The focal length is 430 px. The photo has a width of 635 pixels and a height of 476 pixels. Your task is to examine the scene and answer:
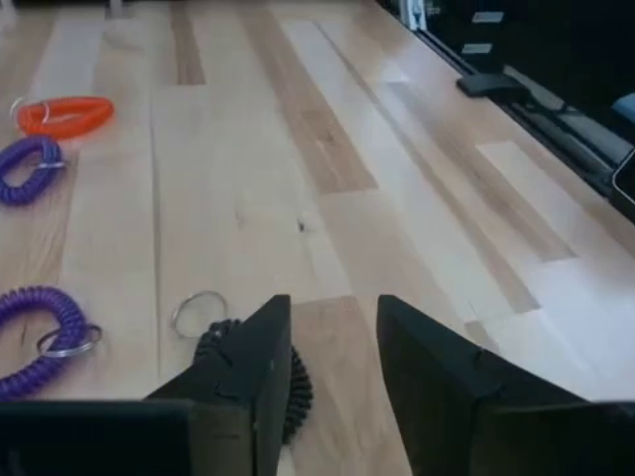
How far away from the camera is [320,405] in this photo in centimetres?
16.7

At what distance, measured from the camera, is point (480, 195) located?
0.274 meters

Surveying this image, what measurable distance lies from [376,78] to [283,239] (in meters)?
0.221

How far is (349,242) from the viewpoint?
0.233 m

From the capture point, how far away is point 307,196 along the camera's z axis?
25.8 centimetres

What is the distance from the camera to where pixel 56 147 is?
0.257 metres

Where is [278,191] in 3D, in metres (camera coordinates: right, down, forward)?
(-0.024, -0.028, 0.258)

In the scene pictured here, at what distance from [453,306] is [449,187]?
9.6 centimetres

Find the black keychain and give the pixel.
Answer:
(295, 394)

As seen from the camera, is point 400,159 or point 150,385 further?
point 400,159

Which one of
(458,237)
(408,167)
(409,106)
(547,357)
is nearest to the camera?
(547,357)

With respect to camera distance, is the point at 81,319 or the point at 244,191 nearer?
the point at 81,319

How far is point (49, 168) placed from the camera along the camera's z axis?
0.795 ft

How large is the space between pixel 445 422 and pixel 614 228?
0.252 metres

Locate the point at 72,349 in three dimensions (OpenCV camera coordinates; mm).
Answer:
(-99, 45, 167)

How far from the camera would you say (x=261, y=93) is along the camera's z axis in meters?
0.345

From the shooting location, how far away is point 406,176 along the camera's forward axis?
281 mm

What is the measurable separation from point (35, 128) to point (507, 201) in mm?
309
